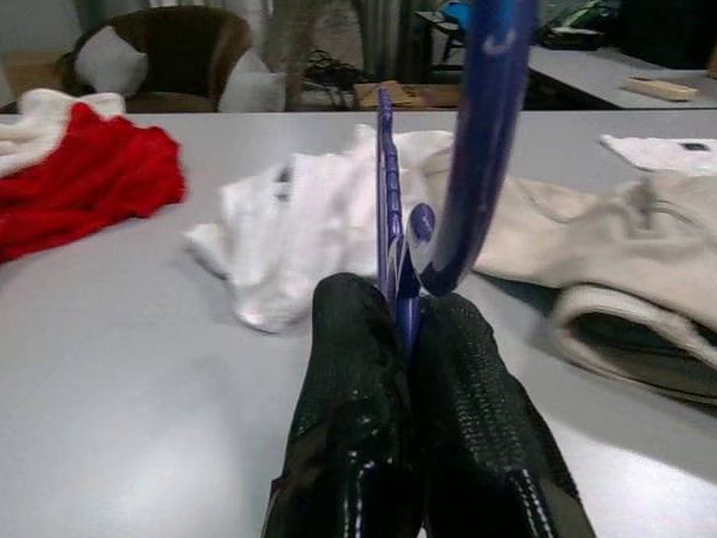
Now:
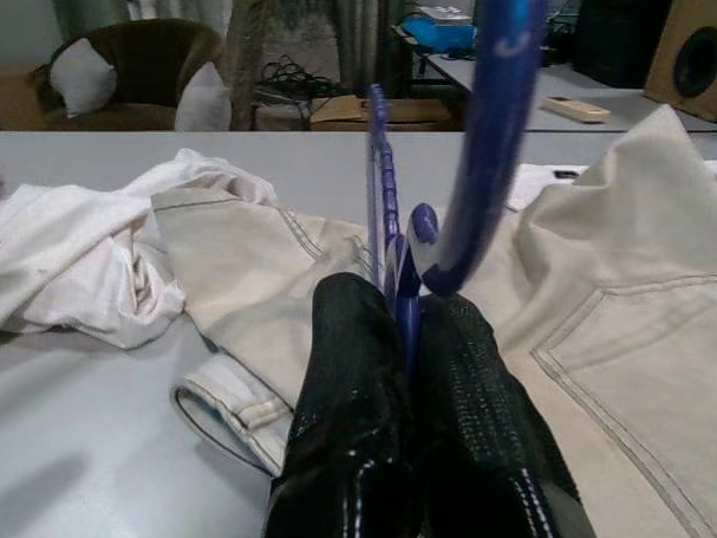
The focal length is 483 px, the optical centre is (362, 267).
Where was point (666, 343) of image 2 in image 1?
out of view
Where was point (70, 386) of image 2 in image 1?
hidden
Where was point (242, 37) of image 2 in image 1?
[297, 22]
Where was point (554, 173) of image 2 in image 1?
[683, 145]
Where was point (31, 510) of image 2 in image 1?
hidden
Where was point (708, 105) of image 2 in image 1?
out of view
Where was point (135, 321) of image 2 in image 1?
hidden
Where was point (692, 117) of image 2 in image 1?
out of view
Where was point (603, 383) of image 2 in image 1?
out of view
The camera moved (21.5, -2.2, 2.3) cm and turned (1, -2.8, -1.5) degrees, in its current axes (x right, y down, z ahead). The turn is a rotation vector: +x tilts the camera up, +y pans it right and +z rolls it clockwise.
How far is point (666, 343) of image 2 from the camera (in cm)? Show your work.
In image 1: out of view, so can't triangulate
Estimated depth ≈ 25.0 cm
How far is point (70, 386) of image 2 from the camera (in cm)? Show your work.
In image 1: hidden, so can't triangulate
Estimated depth ≈ 27.6 cm
